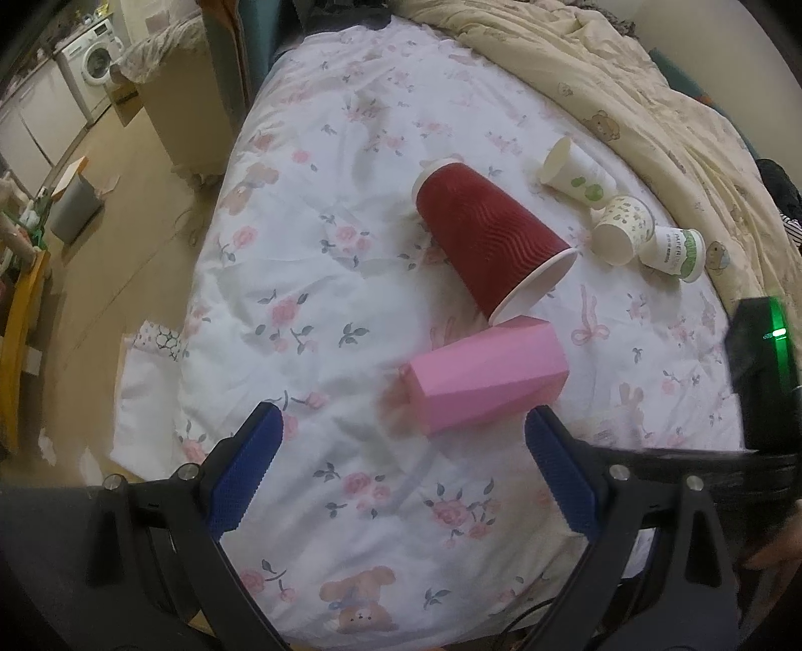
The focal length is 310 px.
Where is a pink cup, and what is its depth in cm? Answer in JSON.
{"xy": [508, 369], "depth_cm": 17.3}
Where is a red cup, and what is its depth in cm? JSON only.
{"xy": [508, 258], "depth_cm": 18.5}
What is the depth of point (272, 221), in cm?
23.0
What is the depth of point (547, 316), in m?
0.255
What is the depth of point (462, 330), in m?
0.232
